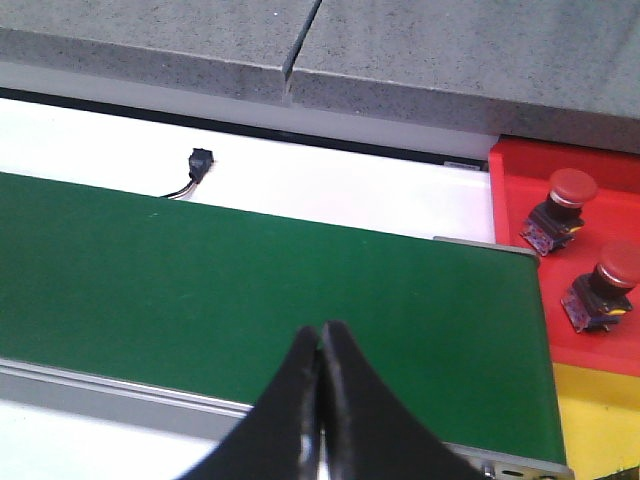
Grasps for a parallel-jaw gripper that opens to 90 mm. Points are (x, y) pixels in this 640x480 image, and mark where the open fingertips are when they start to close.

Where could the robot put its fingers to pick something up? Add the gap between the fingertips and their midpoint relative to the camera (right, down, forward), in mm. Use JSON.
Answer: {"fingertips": [[176, 166], [224, 165]], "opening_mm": 49, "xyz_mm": [-121, -65, 515]}

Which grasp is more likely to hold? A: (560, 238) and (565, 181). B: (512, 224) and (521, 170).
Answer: A

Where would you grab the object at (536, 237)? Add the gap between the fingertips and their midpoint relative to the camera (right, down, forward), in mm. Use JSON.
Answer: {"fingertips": [[528, 204], [594, 214]], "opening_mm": 54, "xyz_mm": [210, -16, 427]}

